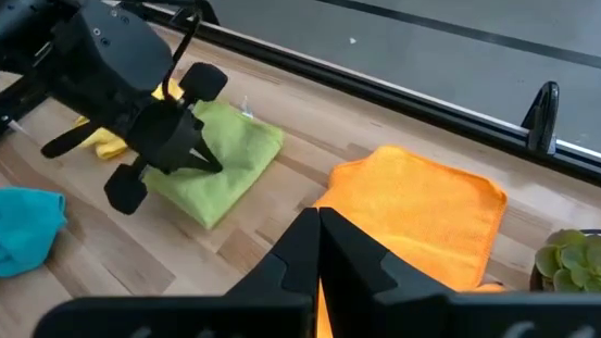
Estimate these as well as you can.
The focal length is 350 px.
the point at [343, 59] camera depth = 187 cm
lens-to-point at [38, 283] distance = 41 cm
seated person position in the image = Not in this picture
